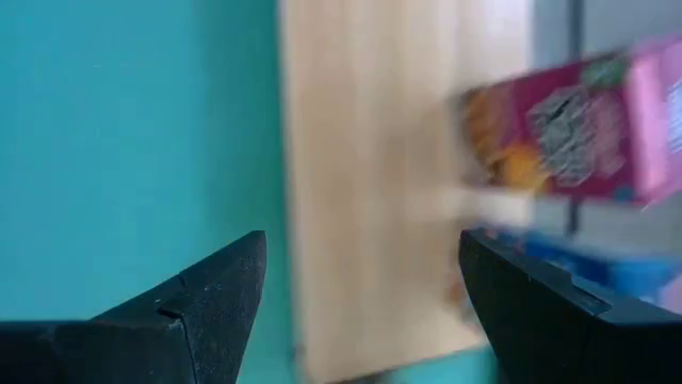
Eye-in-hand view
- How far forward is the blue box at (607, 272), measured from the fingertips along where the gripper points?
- about 1.5 in
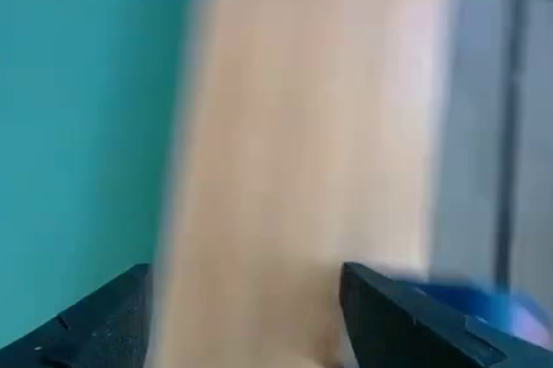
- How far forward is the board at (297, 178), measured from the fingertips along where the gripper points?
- about 7.8 in
